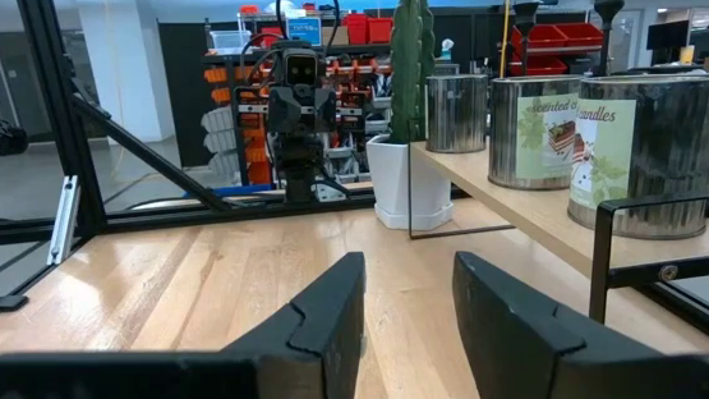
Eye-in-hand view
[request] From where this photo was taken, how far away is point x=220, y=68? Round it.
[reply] 271 centimeters
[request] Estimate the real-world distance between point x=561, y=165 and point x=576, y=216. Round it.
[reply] 8 centimeters
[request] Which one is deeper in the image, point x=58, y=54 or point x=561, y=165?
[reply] point x=58, y=54
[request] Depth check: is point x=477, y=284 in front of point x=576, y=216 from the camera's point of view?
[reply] yes
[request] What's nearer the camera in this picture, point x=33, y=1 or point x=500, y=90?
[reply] point x=500, y=90
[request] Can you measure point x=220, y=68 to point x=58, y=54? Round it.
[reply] 221 centimeters
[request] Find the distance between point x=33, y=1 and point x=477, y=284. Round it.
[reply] 78 centimeters
